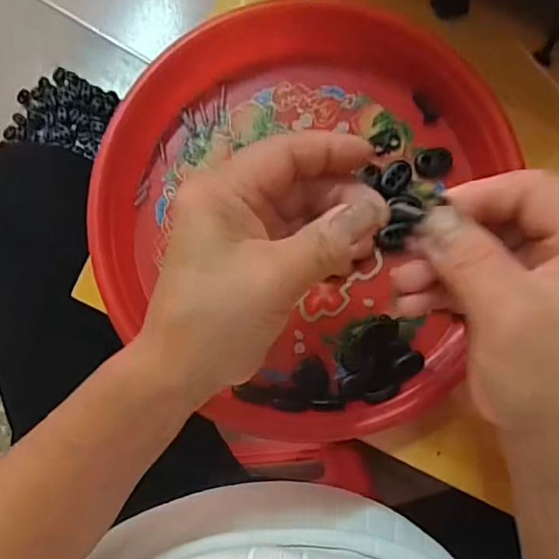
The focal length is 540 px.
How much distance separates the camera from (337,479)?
0.607 m

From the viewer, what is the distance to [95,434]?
0.734 feet

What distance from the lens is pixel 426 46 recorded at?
0.332 m

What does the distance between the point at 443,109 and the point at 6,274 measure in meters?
0.332

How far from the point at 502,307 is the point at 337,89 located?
0.198 m

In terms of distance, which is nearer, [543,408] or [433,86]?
[543,408]

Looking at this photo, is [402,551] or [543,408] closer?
[543,408]

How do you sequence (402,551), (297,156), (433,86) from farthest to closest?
1. (433,86)
2. (402,551)
3. (297,156)

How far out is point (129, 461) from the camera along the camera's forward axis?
0.242 metres

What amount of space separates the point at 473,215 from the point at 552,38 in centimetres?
19.2

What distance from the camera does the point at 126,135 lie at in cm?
31.9

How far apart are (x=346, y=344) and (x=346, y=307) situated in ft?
0.071

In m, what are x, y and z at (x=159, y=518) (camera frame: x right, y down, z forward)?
(-0.076, 0.151, 0.323)

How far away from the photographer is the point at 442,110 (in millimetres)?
339

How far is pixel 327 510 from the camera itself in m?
0.339

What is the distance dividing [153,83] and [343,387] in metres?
0.202

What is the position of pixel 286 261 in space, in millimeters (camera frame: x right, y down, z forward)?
(3, -6, 209)

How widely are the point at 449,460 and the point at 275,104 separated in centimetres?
23.7

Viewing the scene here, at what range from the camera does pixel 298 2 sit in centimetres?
33.3

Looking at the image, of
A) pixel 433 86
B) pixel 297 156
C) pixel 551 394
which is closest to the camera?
pixel 551 394

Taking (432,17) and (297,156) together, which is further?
(432,17)

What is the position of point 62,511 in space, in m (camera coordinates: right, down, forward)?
(-0.098, 0.104, 0.229)

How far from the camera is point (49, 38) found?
869 millimetres
